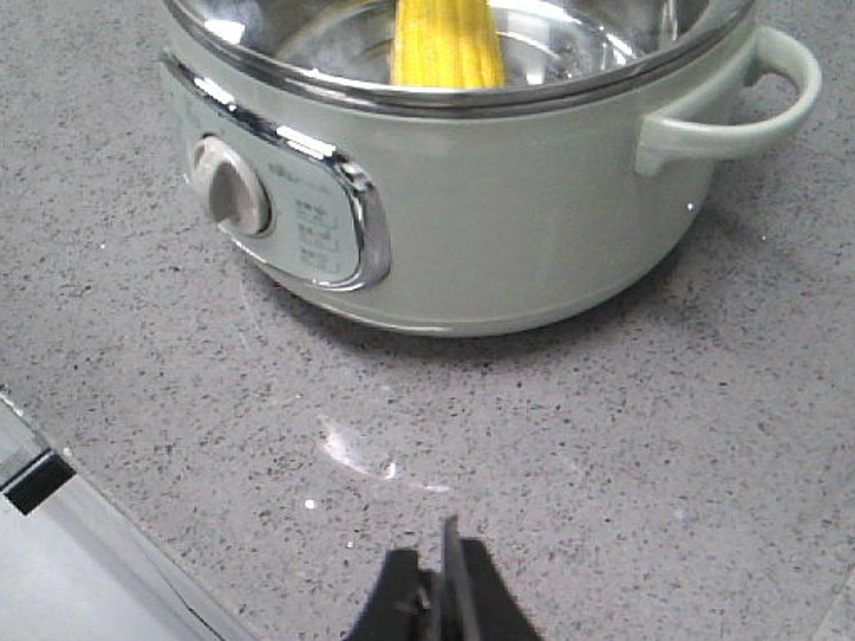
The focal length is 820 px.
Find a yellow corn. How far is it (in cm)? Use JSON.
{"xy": [448, 46], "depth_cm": 35.1}
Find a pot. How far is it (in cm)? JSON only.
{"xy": [406, 208], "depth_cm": 29.1}
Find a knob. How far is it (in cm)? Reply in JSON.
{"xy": [232, 193], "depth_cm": 31.7}
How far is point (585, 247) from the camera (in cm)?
31.7
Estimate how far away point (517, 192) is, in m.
0.285
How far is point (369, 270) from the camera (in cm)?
31.3
